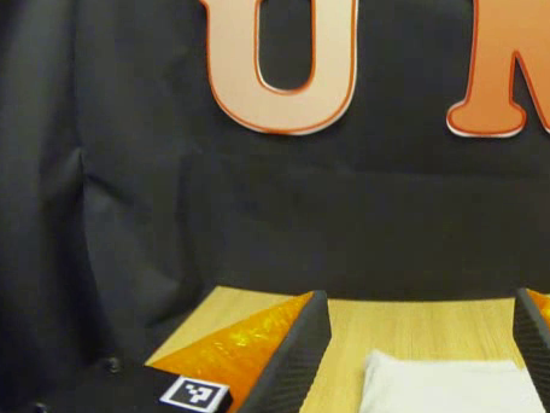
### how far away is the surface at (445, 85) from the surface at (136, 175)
63.7 centimeters

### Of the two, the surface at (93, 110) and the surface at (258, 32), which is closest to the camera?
the surface at (258, 32)

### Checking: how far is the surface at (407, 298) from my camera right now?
66.4 centimeters

